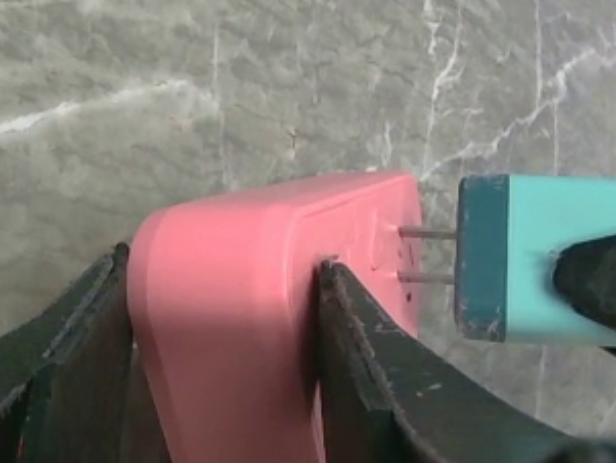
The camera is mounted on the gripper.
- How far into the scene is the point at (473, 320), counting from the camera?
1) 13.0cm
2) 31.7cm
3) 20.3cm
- 3
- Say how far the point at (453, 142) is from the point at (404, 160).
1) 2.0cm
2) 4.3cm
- 2
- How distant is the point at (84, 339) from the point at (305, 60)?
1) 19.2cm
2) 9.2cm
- 1
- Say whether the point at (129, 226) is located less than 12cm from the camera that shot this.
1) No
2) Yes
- 1
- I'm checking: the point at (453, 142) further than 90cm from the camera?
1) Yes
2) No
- 2
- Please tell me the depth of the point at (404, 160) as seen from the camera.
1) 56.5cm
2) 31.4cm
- 2
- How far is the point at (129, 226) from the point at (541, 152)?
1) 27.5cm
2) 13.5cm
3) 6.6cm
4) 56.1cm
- 1
